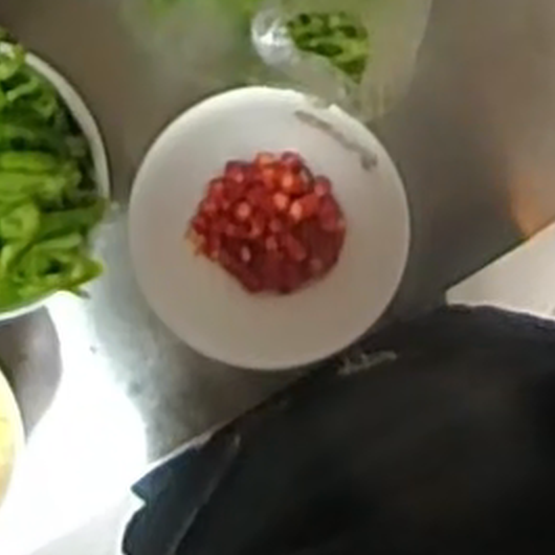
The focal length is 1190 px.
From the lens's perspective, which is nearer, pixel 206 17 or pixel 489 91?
pixel 206 17

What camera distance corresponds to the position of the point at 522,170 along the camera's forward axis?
0.702 meters

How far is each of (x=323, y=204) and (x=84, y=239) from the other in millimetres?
136

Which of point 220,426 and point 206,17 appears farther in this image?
point 220,426

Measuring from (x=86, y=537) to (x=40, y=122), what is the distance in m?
0.395

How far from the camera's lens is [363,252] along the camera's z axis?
2.094 feet

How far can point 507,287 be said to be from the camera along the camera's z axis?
1.462 m

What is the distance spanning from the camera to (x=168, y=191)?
2.184 ft

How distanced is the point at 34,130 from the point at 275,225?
0.141 m

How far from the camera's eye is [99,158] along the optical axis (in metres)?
0.631

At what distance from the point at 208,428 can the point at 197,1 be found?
25.6cm

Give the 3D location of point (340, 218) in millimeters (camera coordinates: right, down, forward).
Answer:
(36, -33, 676)

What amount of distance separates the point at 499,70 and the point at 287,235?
0.513 feet

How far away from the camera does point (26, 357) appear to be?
0.718 m

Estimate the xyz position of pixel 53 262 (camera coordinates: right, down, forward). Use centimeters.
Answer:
(-11.6, -0.7, 62.6)

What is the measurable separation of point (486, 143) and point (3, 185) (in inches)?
10.87

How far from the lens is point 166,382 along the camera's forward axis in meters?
0.715

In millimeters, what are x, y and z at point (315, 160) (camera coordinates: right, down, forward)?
(21, -65, 674)

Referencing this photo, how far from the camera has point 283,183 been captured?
670mm

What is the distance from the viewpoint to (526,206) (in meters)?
0.704
